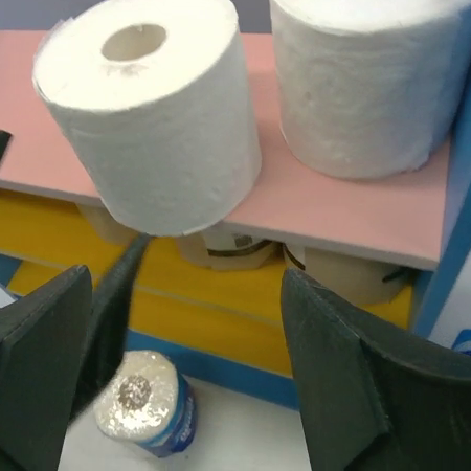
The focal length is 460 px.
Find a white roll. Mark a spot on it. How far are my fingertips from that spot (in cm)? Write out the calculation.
Where the fingertips would meet: pixel (184, 275), depth: about 14.9 cm
White roll: pixel (377, 26), depth: about 20.2 cm
Ahead = object depth - fingertip depth = 20.2 - 14.9 = 5.3 cm
Right of the fingertips: about 8.5 cm
Down from the fingertips: about -10.4 cm
Straight-line distance = sqrt(ahead^2 + right^2 + down^2) = sqrt(5.3^2 + 8.5^2 + (-10.4)^2) = 14.4 cm
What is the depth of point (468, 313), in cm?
61.1
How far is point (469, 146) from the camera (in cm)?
20.7
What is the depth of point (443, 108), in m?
0.24
